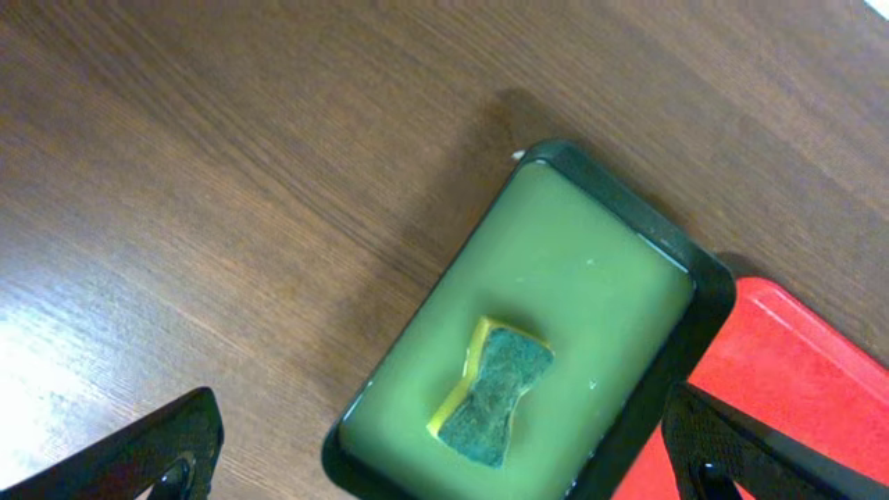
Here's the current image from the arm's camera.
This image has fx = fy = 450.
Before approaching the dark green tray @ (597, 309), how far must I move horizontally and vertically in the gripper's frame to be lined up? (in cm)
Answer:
Right 11.7 cm, then down 12.0 cm.
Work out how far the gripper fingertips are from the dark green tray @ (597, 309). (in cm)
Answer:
27.6 cm.
